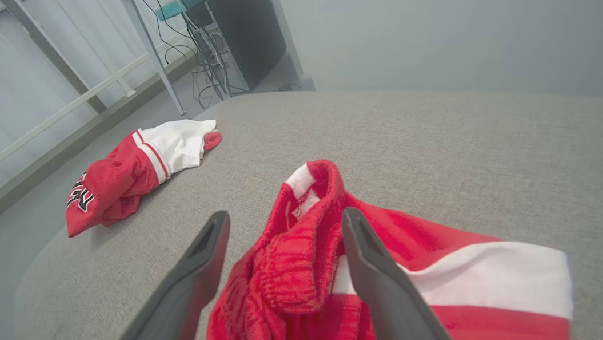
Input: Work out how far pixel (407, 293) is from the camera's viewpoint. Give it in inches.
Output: Around 2.7 in.
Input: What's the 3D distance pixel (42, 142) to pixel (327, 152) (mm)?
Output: Roughly 1672 mm in a straight line.
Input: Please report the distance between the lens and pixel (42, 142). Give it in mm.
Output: Its depth is about 1288 mm.
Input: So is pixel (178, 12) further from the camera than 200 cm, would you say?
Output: no
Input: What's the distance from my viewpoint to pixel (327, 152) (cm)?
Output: Its depth is about 28.3 cm.
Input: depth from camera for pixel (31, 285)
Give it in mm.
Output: The depth is 298 mm.
